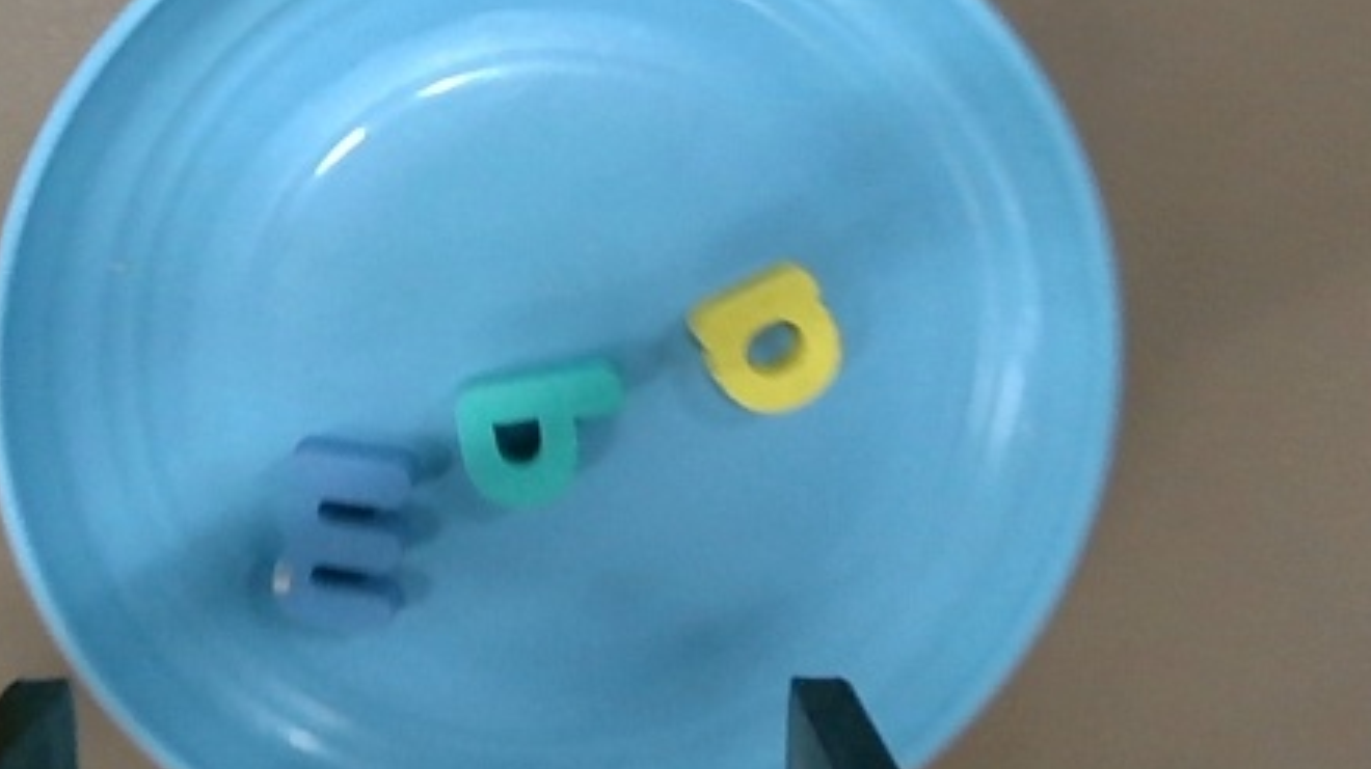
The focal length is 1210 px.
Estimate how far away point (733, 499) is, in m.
0.23
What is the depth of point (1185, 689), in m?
0.26
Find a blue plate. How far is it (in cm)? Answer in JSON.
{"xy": [191, 207], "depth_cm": 21.9}
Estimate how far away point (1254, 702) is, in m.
0.26
